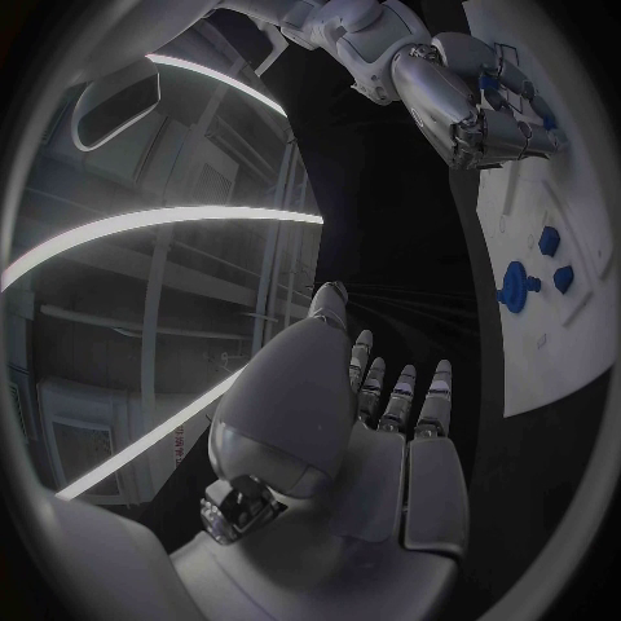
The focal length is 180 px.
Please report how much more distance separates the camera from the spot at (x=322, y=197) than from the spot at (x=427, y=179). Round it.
2 ft.
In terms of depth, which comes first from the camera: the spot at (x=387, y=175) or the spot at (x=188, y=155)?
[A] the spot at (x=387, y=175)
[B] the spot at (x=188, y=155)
[A] the spot at (x=387, y=175)
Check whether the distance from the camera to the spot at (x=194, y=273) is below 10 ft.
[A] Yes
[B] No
[A] Yes
